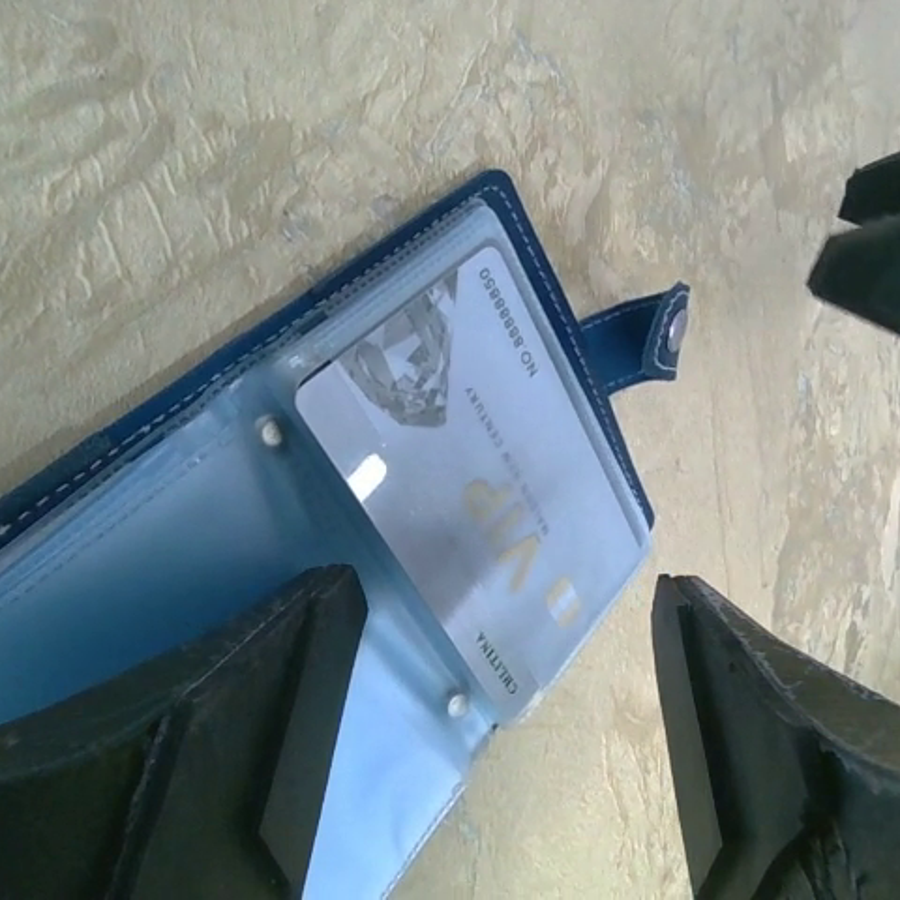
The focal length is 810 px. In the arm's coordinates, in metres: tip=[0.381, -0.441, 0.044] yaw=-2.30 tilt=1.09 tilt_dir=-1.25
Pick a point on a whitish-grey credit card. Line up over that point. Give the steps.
Whitish-grey credit card: pixel (441, 417)
Going straight down, the gripper lands at: (455, 582)
Offset right in the picture: about -0.005 m
Offset up in the picture: about 0.031 m
Picture right, in the arm's axes = (cos(yaw), sin(yaw)) = (cos(-2.30), sin(-2.30)) = (-0.666, -0.746)
Picture up, in the arm's axes = (-sin(yaw), cos(yaw)) = (0.746, -0.666)
Move = offset right * picture right + offset up * picture up = -0.005 * (-0.666, -0.746) + 0.031 * (0.746, -0.666) = (0.026, -0.017) m
New position = tip + move = (0.381, -0.441) + (0.026, -0.017) = (0.407, -0.458) m
Length of the move = sqrt(0.026^2 + (-0.017)^2) = 0.031 m
Lined up before moving (within 0.02 m)? 0.031 >= 0.02, so no
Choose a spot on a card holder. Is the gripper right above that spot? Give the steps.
Card holder: pixel (225, 495)
Going straight down, the gripper lands at: (455, 582)
Offset right in the picture: about -0.043 m
Offset up in the picture: about 0.017 m
Picture right, in the arm's axes = (cos(yaw), sin(yaw)) = (cos(-2.30), sin(-2.30)) = (-0.666, -0.746)
Picture up, in the arm's axes = (-sin(yaw), cos(yaw)) = (0.746, -0.666)
Move = offset right * picture right + offset up * picture up = -0.043 * (-0.666, -0.746) + 0.017 * (0.746, -0.666) = (0.041, 0.021) m
New position = tip + move = (0.381, -0.441) + (0.041, 0.021) = (0.422, -0.420) m
Length of the move = sqrt(0.041^2 + 0.021^2) = 0.046 m
Lined up (within 0.02 m)? 0.046 >= 0.02, so no
